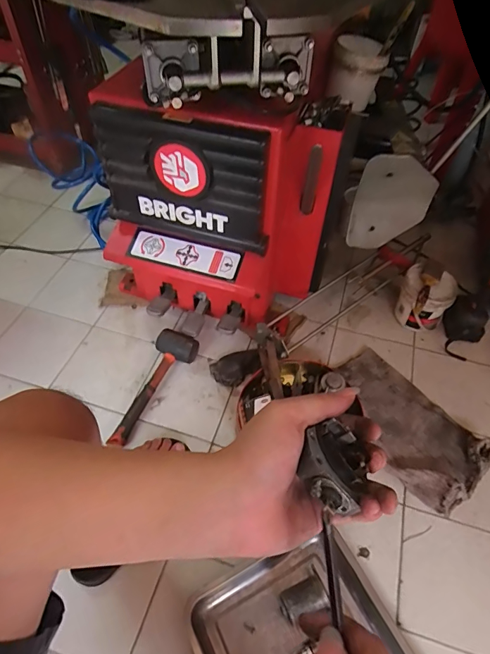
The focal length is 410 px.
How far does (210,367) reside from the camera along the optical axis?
0.970 m

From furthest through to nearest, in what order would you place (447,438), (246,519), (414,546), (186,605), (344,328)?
1. (344,328)
2. (447,438)
3. (414,546)
4. (186,605)
5. (246,519)

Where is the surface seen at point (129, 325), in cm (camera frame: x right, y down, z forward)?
(-29.4, -0.4, 104.1)

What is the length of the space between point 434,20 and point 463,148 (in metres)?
0.520

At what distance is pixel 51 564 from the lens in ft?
0.828

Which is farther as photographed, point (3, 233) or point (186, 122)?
point (3, 233)

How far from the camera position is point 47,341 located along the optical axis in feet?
3.313

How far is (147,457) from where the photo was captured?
0.845 feet

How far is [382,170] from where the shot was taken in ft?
2.690

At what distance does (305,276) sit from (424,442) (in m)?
0.452

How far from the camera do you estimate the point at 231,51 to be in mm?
702

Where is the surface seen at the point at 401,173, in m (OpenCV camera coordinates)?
(0.318, -0.312, 0.827)

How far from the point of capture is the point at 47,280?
1162 mm

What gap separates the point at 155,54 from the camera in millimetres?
564

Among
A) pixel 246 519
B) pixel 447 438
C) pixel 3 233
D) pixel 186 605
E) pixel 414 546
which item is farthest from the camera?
pixel 3 233

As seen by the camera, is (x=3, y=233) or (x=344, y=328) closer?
(x=344, y=328)

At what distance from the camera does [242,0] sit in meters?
0.509

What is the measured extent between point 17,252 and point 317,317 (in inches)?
34.41

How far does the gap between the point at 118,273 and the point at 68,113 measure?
507mm

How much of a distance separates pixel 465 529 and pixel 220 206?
2.478 ft

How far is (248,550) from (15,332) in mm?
999

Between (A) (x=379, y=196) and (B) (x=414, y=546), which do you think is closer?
(B) (x=414, y=546)

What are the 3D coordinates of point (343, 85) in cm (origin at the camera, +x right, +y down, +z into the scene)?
(22.3, -54.3, 91.8)
